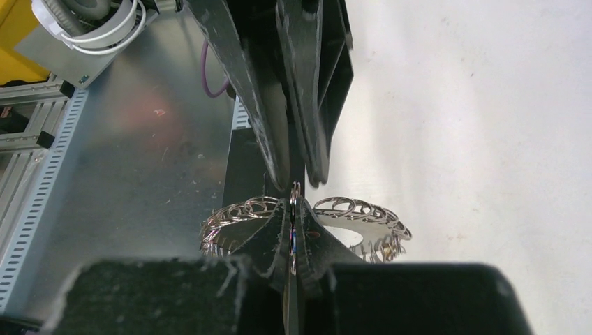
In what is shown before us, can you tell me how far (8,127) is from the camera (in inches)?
24.15

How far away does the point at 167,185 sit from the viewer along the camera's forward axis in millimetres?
493

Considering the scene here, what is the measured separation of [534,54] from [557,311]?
382 mm

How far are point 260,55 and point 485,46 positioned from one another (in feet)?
1.67

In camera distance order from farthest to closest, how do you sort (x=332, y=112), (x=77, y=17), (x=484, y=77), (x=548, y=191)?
(x=77, y=17)
(x=484, y=77)
(x=548, y=191)
(x=332, y=112)

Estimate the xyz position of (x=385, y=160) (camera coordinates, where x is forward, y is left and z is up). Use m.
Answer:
(0.445, -0.131, 0.014)

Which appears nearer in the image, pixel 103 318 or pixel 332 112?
pixel 103 318

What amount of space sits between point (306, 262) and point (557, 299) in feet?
1.36

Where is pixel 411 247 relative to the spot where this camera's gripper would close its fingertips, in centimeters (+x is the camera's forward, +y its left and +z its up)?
(23.9, -15.0, -8.2)

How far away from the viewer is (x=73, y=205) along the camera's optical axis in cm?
51.1

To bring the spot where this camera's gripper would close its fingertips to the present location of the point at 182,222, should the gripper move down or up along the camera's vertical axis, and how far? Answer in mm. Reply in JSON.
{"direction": "down", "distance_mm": 62}

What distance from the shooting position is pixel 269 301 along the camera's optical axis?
0.159 ft

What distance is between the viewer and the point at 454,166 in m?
0.42

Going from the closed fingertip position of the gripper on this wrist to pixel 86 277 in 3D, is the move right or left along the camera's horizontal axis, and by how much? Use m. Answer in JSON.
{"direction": "left", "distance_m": 0.021}

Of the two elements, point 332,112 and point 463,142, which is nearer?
point 332,112

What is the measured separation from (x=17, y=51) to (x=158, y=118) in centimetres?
47.8

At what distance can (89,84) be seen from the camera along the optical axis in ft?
2.03

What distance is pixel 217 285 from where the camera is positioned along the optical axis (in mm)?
31

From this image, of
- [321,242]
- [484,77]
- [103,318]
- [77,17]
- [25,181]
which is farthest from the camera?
[77,17]

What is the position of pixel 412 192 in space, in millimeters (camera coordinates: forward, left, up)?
(418, -161, -31)

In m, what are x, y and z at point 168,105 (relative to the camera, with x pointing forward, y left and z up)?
(0.567, 0.242, 0.122)

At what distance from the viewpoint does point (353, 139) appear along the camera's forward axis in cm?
46.8

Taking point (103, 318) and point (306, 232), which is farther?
point (306, 232)

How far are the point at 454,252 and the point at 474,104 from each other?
0.23m

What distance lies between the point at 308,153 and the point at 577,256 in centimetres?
40.3

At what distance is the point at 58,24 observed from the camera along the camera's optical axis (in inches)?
23.87

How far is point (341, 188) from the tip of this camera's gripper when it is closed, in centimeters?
29.7
